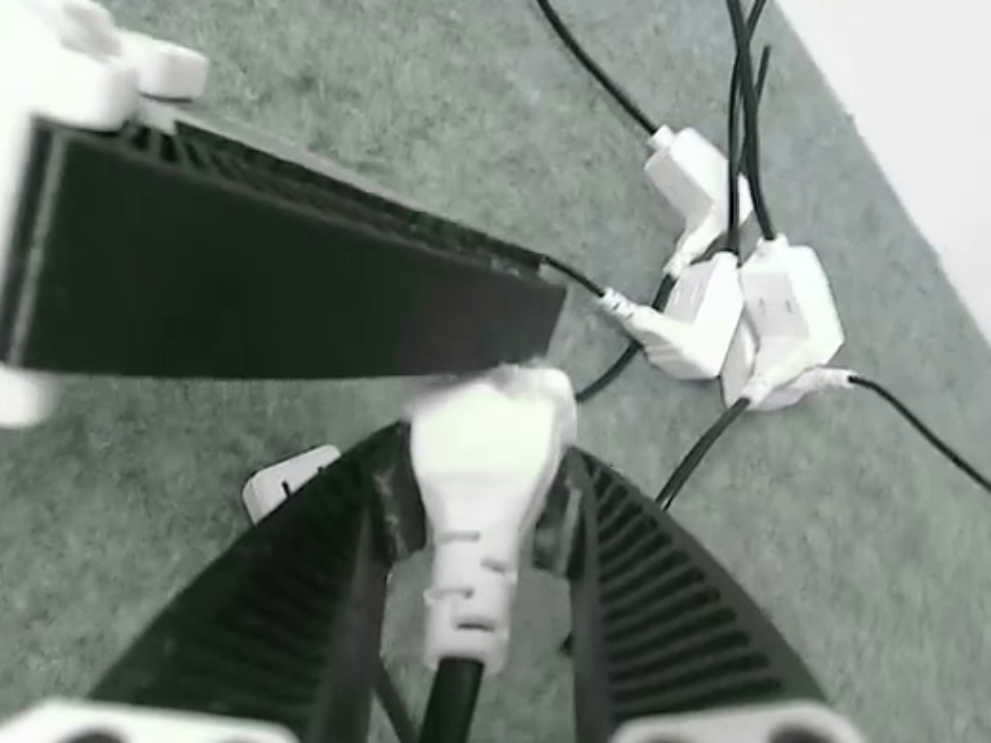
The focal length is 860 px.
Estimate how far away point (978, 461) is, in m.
0.455
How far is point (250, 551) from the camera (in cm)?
9.9
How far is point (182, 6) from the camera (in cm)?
33.2
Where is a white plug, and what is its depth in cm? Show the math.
Pixel: (475, 524)
Opposite edges: (493, 376), (493, 673)
Apparent size = 673 - 376 = 297 px
Real size ~ 4.1 cm
Depth = focal length * real size / apparent size = 860 * 4.1 / 297 = 11.9 cm
